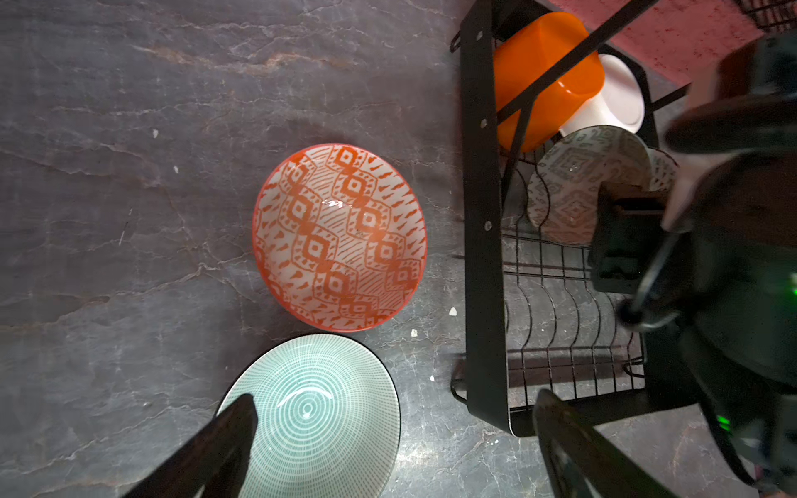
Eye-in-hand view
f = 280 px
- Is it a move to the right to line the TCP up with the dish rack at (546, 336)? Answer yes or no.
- Yes.
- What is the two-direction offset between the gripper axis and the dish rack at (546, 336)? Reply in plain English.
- The in-plane displacement from the gripper axis to the dish rack at (546, 336) amounts to 18.2 centimeters right and 14.9 centimeters down.
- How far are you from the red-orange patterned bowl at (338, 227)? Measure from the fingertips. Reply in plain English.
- I estimate 15.7 centimeters.
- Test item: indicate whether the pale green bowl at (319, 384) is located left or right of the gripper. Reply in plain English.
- My answer: left.
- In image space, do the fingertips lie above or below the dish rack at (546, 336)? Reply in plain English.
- In the image, the fingertips are below the dish rack at (546, 336).
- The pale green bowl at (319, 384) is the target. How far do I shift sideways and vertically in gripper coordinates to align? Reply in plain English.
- The gripper should go 5.6 centimeters left and 9.8 centimeters down.
